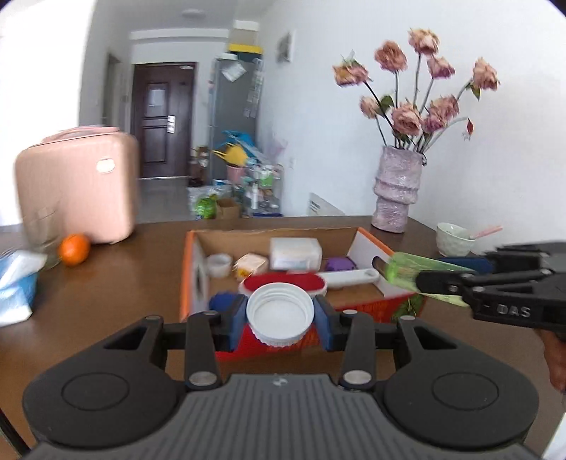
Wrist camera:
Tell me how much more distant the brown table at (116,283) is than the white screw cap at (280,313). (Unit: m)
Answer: 0.238
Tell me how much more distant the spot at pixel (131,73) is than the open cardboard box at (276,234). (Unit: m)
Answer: 2.875
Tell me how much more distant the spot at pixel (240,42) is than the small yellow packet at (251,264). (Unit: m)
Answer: 2.470
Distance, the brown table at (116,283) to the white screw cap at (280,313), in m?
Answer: 0.365
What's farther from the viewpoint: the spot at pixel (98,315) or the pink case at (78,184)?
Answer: pink case at (78,184)
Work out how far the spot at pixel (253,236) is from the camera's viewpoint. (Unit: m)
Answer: 0.465
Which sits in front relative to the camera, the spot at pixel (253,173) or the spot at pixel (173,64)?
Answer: spot at pixel (253,173)
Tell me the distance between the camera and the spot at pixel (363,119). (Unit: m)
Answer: 1.138
